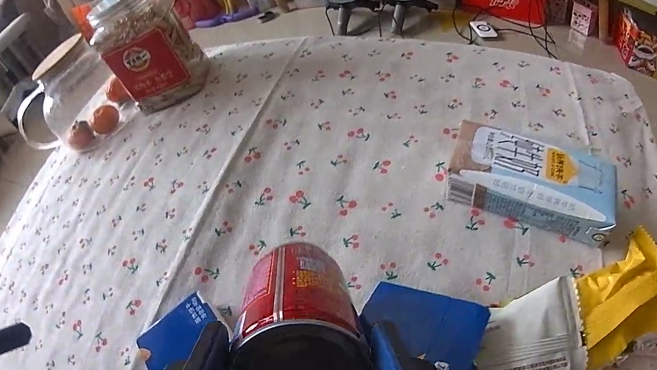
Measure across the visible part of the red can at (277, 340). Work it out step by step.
Real size ≈ 3.9 cm
Endpoints: (231, 348), (359, 328)
Size in the image = √((359 − 231)² + (348 − 328)²) = 130 px
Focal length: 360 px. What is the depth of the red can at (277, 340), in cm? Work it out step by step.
Depth = focal length × real size / size in the image = 360 × 3.9 / 130 = 10.8 cm
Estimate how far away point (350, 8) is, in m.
0.906
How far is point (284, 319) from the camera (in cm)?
10.2
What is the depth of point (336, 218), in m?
0.252
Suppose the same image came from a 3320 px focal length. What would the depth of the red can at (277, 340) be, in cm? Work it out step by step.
Depth = focal length × real size / size in the image = 3320 × 3.9 / 130 = 99.6 cm
